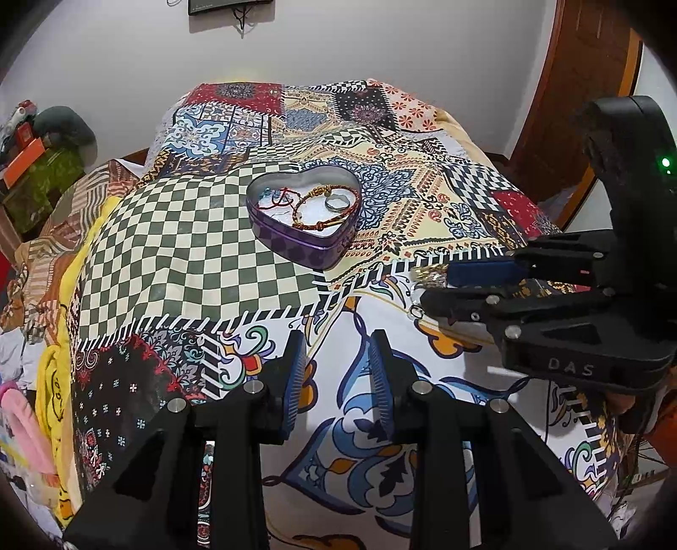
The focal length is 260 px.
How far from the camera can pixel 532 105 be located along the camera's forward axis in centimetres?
126.4

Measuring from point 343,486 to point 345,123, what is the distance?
56.5 centimetres

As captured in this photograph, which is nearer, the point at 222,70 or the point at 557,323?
the point at 557,323

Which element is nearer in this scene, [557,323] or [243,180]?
[557,323]

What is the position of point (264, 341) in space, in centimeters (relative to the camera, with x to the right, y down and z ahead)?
(-4.6, 4.2, 15.3)

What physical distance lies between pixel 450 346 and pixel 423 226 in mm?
103

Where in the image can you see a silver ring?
(337, 202)

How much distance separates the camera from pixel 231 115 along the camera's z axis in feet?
1.427

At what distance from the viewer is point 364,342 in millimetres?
137

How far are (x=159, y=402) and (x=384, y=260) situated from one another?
0.177 meters

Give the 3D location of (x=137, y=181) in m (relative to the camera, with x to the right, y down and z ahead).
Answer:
(-0.670, -0.304, 0.631)

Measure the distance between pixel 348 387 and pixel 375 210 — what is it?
172mm

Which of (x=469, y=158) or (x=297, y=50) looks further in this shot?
(x=297, y=50)

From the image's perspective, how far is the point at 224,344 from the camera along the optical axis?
15.7 centimetres

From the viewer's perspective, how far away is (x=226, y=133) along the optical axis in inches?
16.33

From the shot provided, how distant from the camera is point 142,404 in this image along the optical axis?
11.0 centimetres

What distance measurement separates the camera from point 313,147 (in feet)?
1.036

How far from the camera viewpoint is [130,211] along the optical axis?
20.0cm
